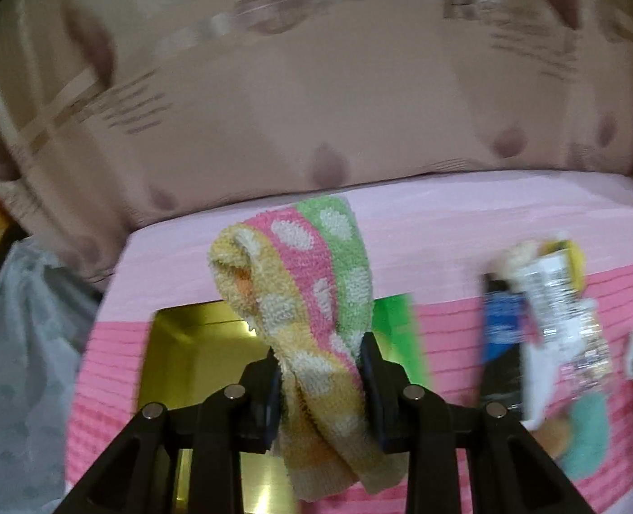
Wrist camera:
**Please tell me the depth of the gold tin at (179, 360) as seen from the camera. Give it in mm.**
I'd say 281 mm.

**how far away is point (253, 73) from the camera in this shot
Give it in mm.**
It's about 273 mm away.

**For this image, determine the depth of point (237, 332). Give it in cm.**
The camera is 28.8 cm from point (237, 332).

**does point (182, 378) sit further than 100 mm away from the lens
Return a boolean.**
true

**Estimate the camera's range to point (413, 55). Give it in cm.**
24.9 cm.

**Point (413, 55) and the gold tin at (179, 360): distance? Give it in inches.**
Roughly 17.9 in in a straight line.

